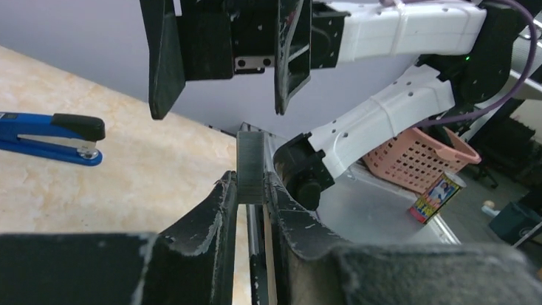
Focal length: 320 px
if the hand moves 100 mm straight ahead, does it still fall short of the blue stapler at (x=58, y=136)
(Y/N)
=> Y.
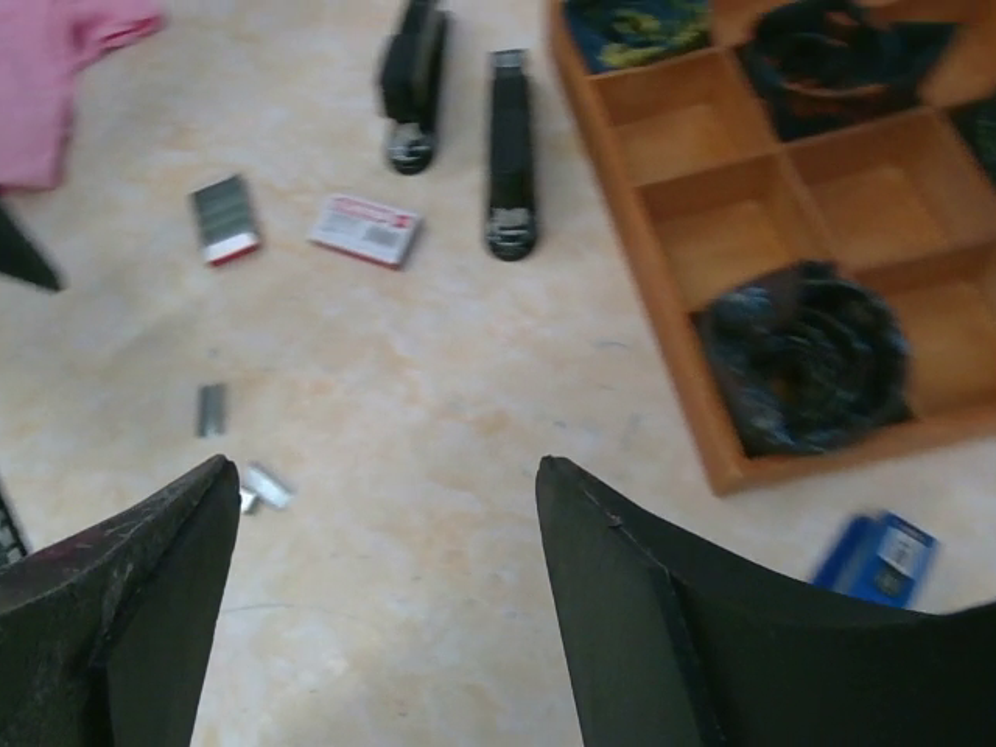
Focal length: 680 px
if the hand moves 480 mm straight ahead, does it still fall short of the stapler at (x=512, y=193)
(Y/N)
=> N.
